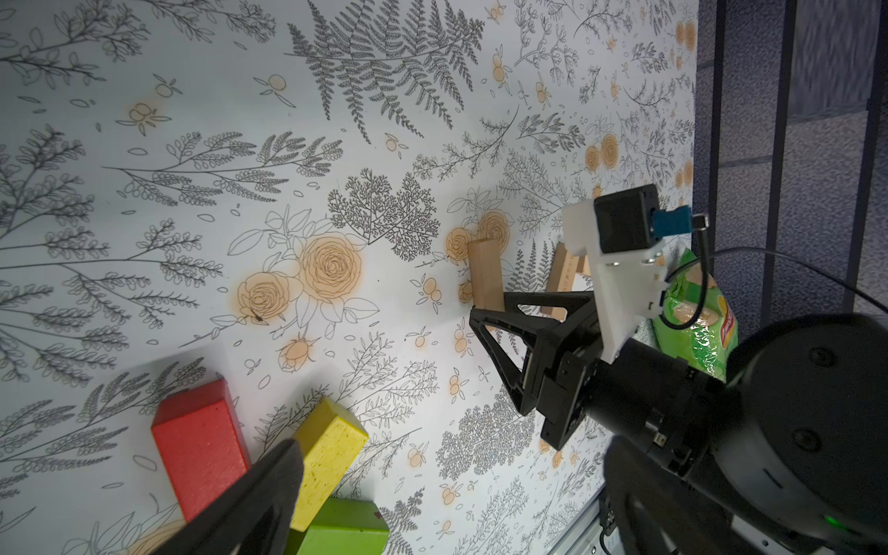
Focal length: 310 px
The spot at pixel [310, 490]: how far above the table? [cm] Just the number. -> 2.9
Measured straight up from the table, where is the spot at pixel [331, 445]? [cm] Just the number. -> 2.9
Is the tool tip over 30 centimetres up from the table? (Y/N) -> N
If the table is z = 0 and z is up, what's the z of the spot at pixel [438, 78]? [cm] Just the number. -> 0.0
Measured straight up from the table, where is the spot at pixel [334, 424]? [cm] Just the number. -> 2.9
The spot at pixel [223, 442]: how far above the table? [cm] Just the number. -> 2.8
